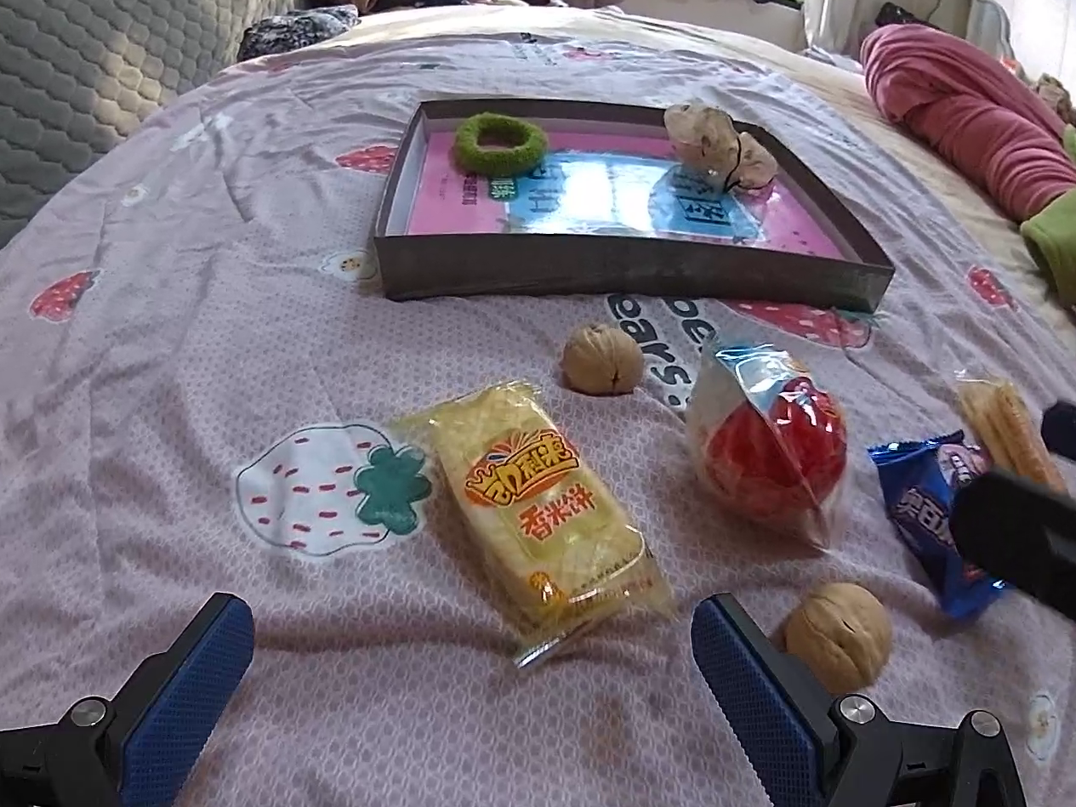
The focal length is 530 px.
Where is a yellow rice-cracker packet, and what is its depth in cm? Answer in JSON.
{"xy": [563, 548], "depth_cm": 14.1}
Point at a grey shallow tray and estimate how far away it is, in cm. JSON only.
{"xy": [450, 264], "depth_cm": 24.7}
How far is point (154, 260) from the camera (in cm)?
28.5
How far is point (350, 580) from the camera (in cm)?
15.4
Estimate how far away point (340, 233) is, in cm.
29.6
